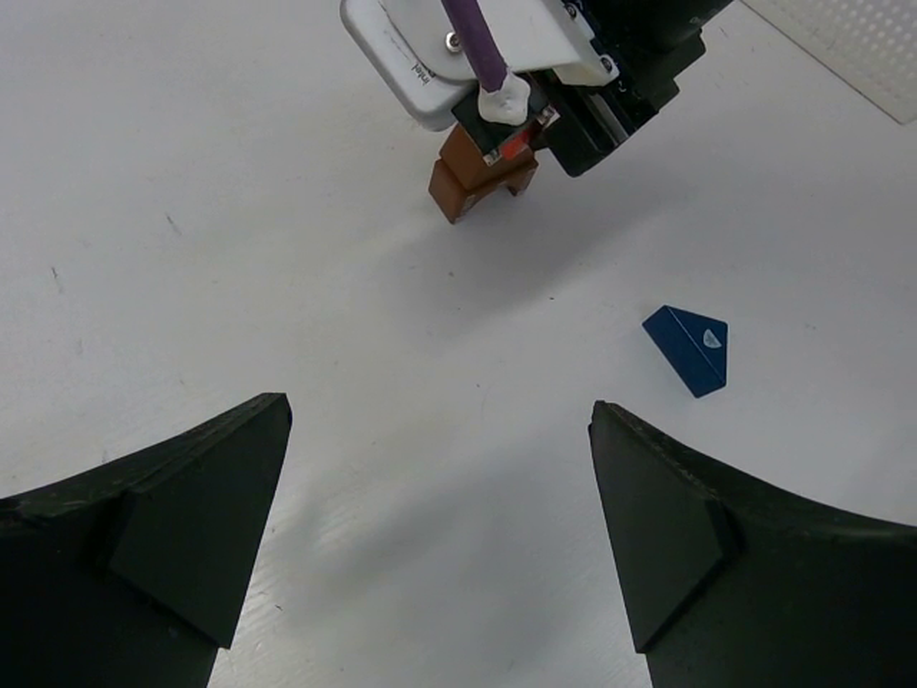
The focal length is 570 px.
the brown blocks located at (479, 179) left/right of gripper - right
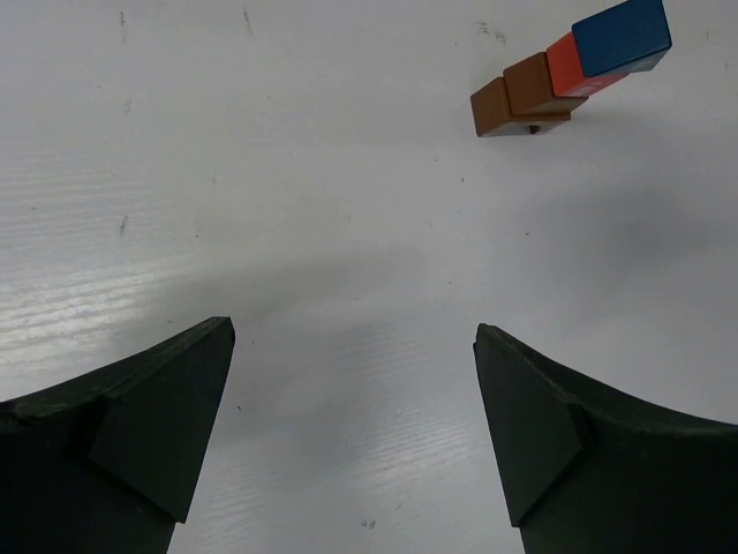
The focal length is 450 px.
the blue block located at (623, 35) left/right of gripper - right
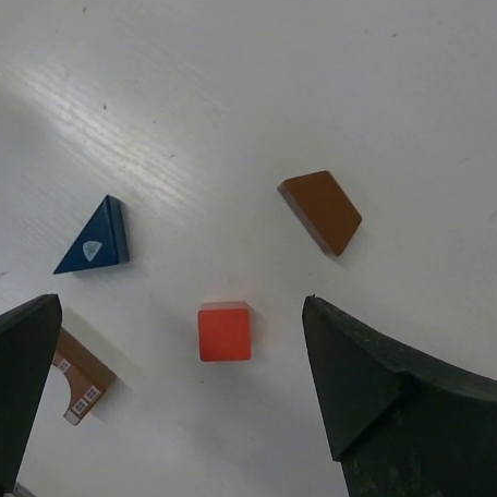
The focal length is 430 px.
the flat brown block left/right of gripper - right
